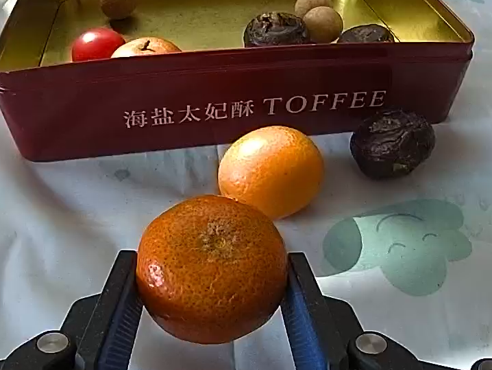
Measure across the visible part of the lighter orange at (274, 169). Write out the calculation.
True span ≈ 3.9 cm
Endpoints: (228, 147), (318, 191)
Span in pixels = √((318 - 228)² + (191 - 147)²) = 100 px
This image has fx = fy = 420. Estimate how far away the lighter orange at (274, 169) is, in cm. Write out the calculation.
Depth = focal length × true span / span in pixels = 420 × 3.9 / 100 = 16.4 cm
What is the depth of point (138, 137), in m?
0.190
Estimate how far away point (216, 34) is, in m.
0.267
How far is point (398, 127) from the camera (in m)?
0.173
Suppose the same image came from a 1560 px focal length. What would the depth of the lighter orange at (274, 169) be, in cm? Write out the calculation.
Depth = focal length × true span / span in pixels = 1560 × 3.9 / 100 = 60.8 cm
